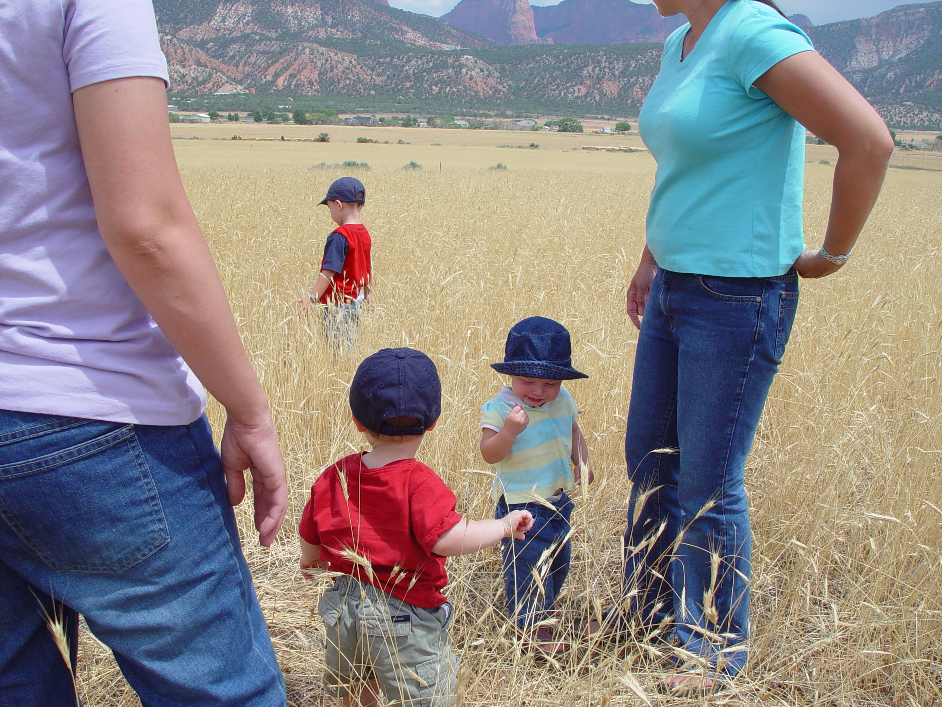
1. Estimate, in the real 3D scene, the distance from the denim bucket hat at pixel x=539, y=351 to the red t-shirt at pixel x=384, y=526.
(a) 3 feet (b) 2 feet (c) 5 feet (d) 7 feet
b
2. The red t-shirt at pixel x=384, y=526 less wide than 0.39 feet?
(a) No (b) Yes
a
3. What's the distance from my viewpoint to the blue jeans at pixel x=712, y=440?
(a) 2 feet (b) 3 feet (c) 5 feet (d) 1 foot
c
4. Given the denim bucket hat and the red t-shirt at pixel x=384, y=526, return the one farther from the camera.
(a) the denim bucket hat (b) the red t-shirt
a
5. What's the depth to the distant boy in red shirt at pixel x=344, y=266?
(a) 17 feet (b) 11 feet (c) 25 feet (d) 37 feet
b
